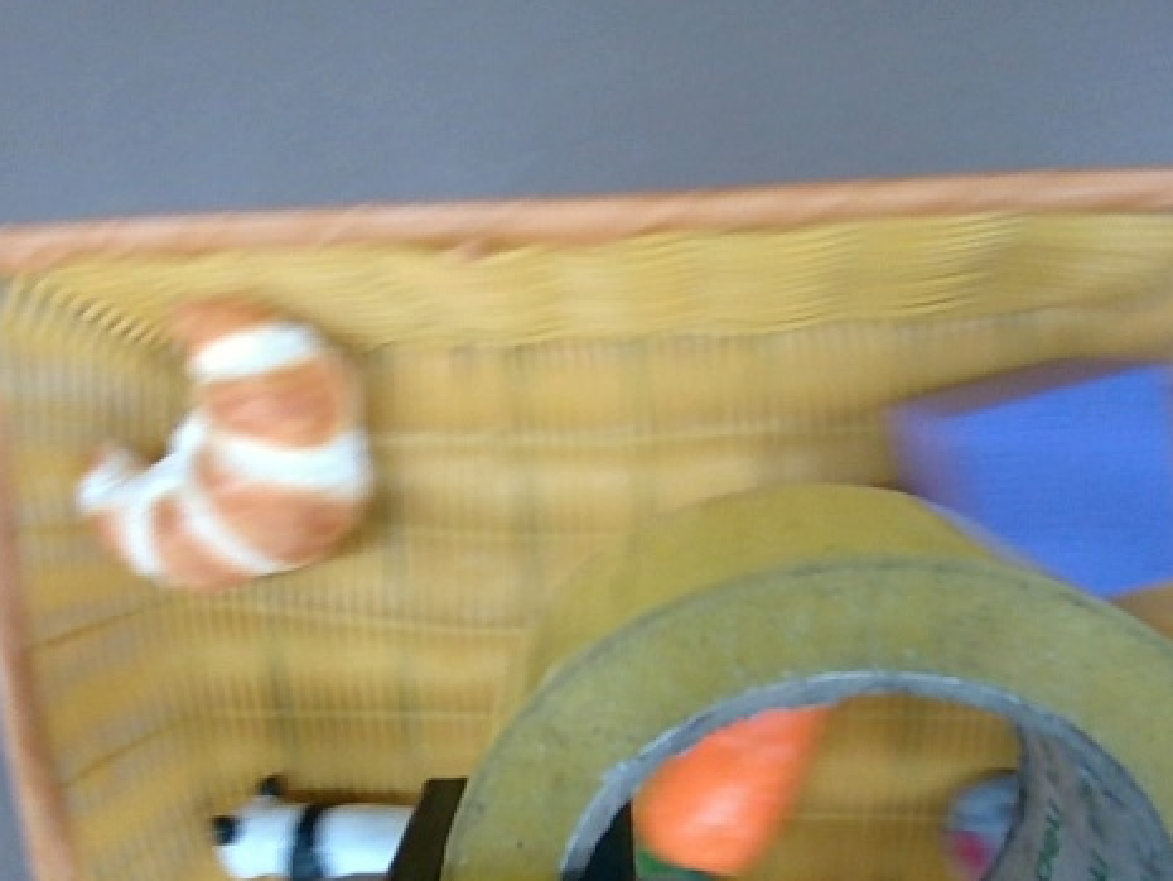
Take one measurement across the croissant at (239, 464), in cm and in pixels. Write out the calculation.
Physical span ≈ 9.7 cm
Edge pixels: (172, 586), (314, 330)
Apparent span = √((314 - 172)² + (586 - 330)²) = 293 px
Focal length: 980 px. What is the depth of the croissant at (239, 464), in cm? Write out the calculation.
Depth = focal length · physical span / apparent span = 980 · 9.7 / 293 = 32.4 cm
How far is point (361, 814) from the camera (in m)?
0.355
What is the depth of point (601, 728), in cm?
12.4
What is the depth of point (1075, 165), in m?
0.316
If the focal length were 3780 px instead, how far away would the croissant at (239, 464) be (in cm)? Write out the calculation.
Depth = focal length · physical span / apparent span = 3780 · 9.7 / 293 = 125.1 cm
